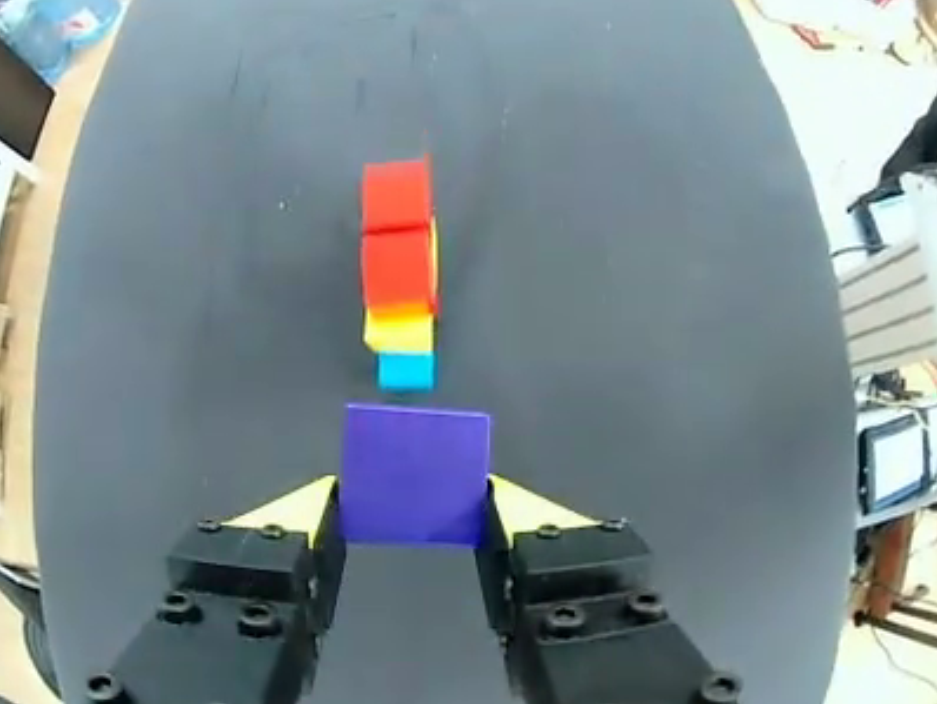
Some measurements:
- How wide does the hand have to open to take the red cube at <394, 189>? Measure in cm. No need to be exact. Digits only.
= 3
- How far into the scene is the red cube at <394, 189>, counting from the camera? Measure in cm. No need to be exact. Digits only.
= 22
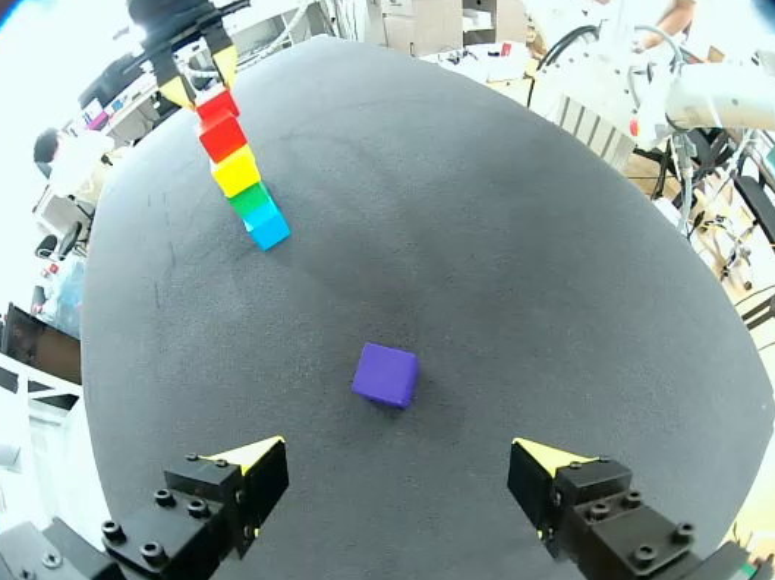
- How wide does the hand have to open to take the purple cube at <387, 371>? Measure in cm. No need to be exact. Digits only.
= 3
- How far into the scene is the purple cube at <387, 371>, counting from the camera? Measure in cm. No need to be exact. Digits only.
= 17
